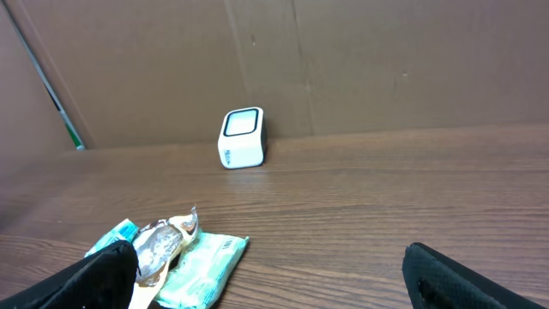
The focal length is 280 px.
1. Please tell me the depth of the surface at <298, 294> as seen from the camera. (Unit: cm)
It's about 28.4 centimeters away.
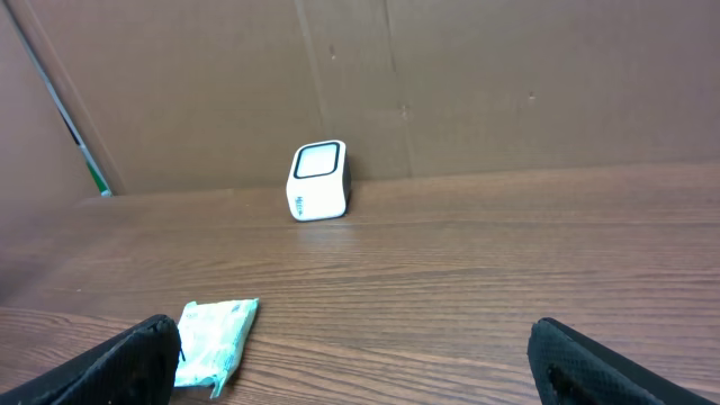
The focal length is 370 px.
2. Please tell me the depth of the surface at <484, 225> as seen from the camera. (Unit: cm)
It's about 45.8 centimeters away.
